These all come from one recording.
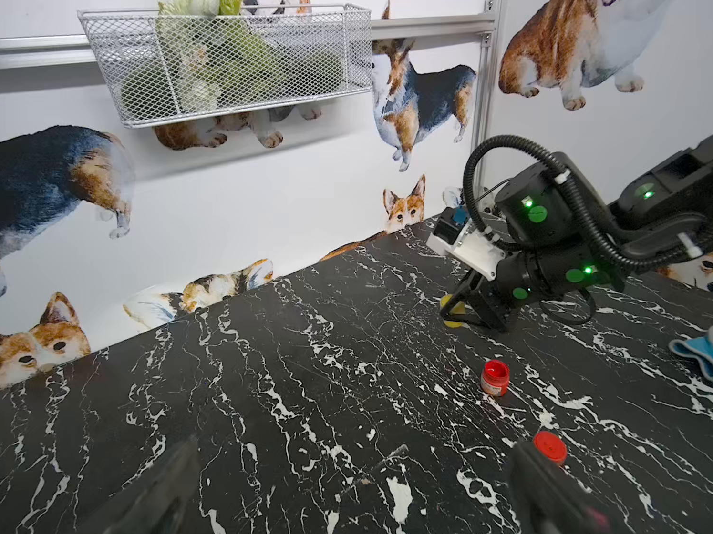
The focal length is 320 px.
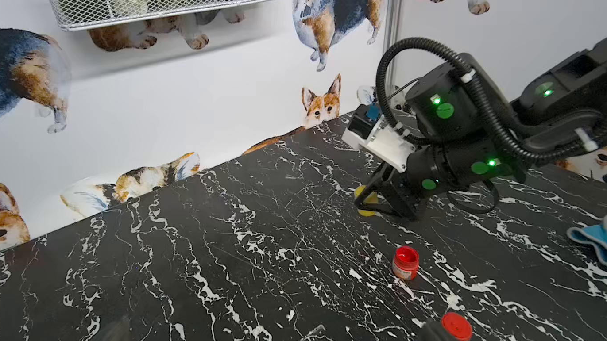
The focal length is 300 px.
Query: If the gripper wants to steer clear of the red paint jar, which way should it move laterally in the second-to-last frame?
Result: Left.
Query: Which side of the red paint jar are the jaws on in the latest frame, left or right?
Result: Left.
